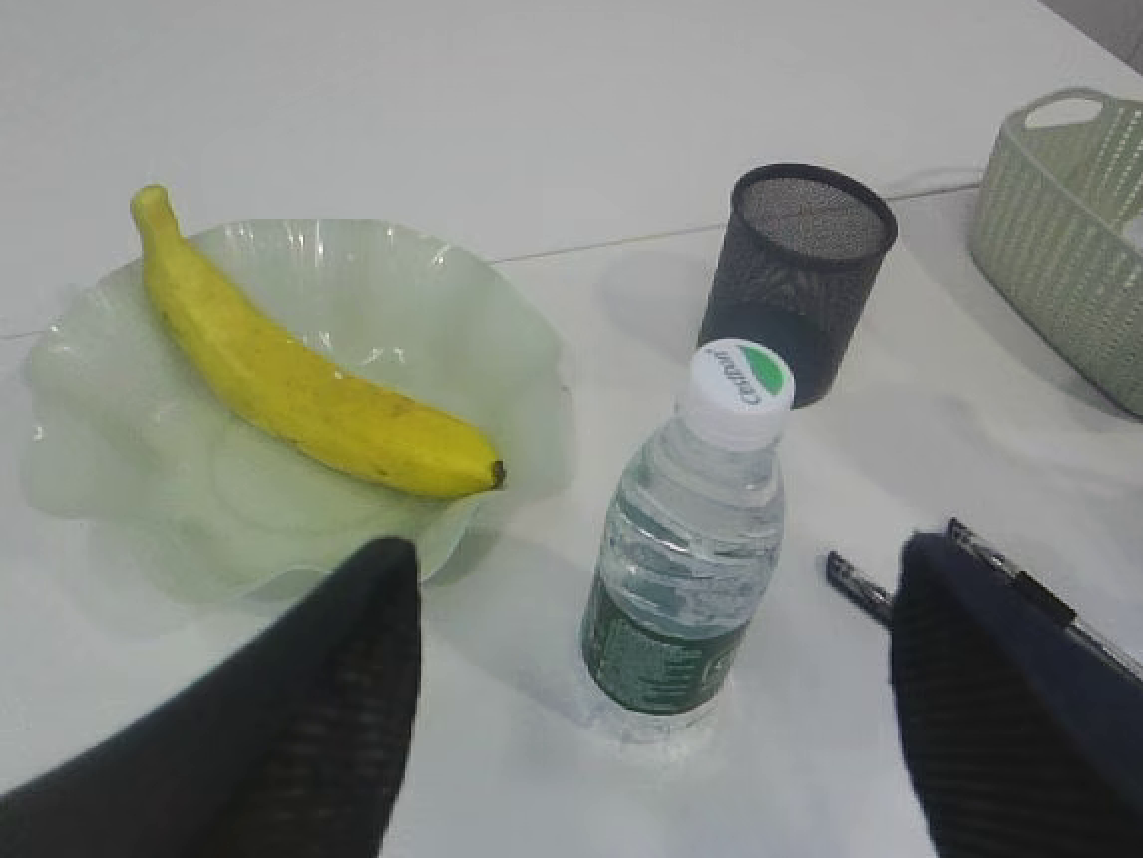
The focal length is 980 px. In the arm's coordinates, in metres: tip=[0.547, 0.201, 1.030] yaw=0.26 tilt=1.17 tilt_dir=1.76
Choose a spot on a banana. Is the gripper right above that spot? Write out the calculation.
Banana: at (352, 424)
Spot straight below the gripper: below the picture
Gap right in the picture ≈ -0.087 m
Gap up in the picture ≈ 0.213 m
Picture right, in the arm's axes = (cos(yaw), sin(yaw)) = (cos(0.26), sin(0.26)) = (0.966, 0.257)
Picture up, in the arm's axes = (-sin(yaw), cos(yaw)) = (-0.257, 0.966)
Move = gap right * picture right + gap up * picture up = -0.087 * (0.966, 0.257) + 0.213 * (-0.257, 0.966) = (-0.139, 0.183) m
New position = tip + move = (0.547, 0.201) + (-0.139, 0.183) = (0.408, 0.384) m
Length of the move = sqrt((-0.139)^2 + 0.183^2) = 0.230 m
Lined up (within 0.02 m)? 0.230 >= 0.02, so no
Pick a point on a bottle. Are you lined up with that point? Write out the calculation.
Bottle: at (693, 529)
Spot straight below the gripper: below the picture
Gap right in the picture ≈ 0.039 m
Gap up in the picture ≈ 0.111 m
Picture right, in the arm's axes = (cos(yaw), sin(yaw)) = (cos(0.26), sin(0.26)) = (0.966, 0.257)
Picture up, in the arm's axes = (-sin(yaw), cos(yaw)) = (-0.257, 0.966)
Move = gap right * picture right + gap up * picture up = 0.039 * (0.966, 0.257) + 0.111 * (-0.257, 0.966) = (0.009, 0.117) m
New position = tip + move = (0.547, 0.201) + (0.009, 0.117) = (0.556, 0.318) m
Length of the move = sqrt(0.009^2 + 0.117^2) = 0.117 m
Lined up (within 0.02 m)? 0.117 >= 0.02, so no
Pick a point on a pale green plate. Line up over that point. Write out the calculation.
Pale green plate: at (134, 449)
Spot straight below the gripper: below the picture
Gap right in the picture ≈ -0.176 m
Gap up in the picture ≈ 0.203 m
Picture right, in the arm's axes = (cos(yaw), sin(yaw)) = (cos(0.26), sin(0.26)) = (0.966, 0.257)
Picture up, in the arm's axes = (-sin(yaw), cos(yaw)) = (-0.257, 0.966)
Move = gap right * picture right + gap up * picture up = -0.176 * (0.966, 0.257) + 0.203 * (-0.257, 0.966) = (-0.222, 0.151) m
New position = tip + move = (0.547, 0.201) + (-0.222, 0.151) = (0.325, 0.352) m
Length of the move = sqrt((-0.222)^2 + 0.151^2) = 0.268 m
Lined up to begin with (within 0.02 m)? 0.268 >= 0.02, so no
